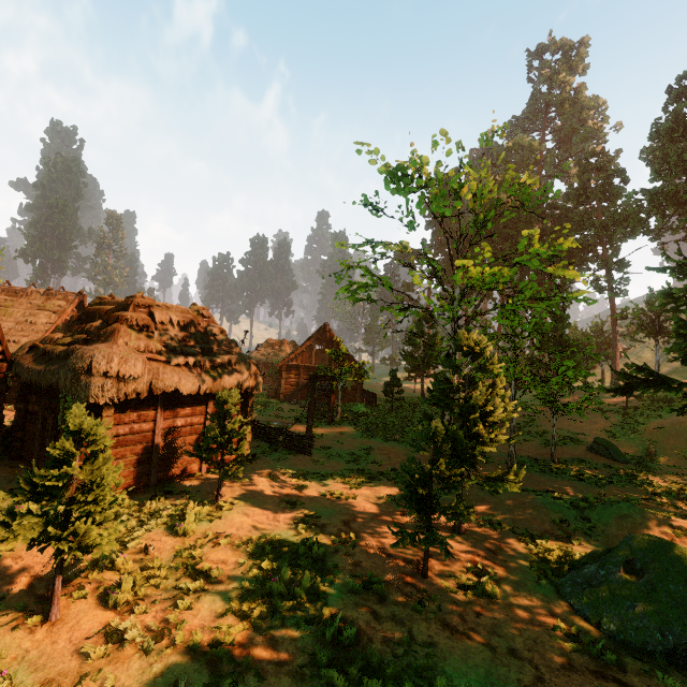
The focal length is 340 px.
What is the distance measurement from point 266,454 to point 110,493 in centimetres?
1068

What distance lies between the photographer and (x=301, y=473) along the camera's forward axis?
14.9 meters

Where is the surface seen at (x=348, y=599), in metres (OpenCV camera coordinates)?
(0.10, 5.34, 7.17)

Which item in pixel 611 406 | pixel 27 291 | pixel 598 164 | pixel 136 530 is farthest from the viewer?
pixel 598 164

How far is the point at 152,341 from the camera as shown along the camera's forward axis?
1195 centimetres

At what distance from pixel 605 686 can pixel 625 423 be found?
2419 cm

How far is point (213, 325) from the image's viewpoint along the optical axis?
1458cm

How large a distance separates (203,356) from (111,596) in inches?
311

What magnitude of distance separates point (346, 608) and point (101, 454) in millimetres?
5708

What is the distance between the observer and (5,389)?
40.4 feet

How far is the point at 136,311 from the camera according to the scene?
12.2 meters

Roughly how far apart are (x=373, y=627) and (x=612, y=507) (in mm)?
9153

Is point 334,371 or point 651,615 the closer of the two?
point 651,615

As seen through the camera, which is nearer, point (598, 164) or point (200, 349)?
point (200, 349)

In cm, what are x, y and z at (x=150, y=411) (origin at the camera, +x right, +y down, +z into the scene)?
(-650, 230, 1159)

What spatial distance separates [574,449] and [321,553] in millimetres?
18205

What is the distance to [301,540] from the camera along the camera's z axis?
30.5ft

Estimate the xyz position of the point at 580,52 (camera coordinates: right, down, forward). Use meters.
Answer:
(40.46, -49.82, 58.72)

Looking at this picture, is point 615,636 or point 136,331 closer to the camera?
point 615,636

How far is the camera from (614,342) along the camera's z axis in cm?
4028

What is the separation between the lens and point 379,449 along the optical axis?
18.1m

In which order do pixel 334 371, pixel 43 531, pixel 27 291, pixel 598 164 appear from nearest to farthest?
1. pixel 43 531
2. pixel 334 371
3. pixel 27 291
4. pixel 598 164

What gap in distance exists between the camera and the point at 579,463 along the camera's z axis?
17812 mm
